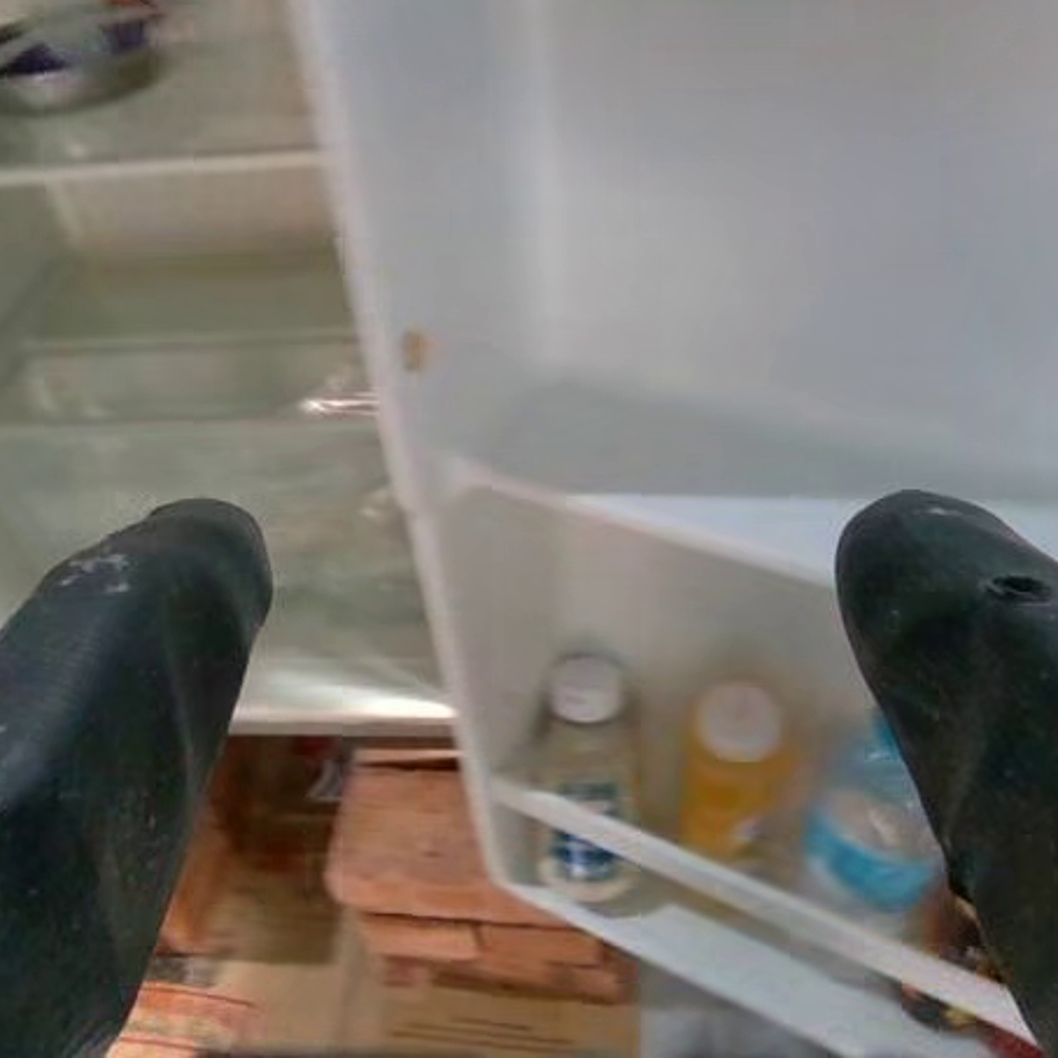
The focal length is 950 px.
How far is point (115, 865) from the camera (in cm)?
6.6
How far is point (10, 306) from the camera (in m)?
0.76
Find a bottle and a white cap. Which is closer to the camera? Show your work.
Bottle: at (737, 767), depth ≈ 46.3 cm
White cap: at (588, 690), depth ≈ 51.2 cm
Comparison: 46.3 < 51.2
Closer to the camera: bottle
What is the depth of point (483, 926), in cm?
69.8
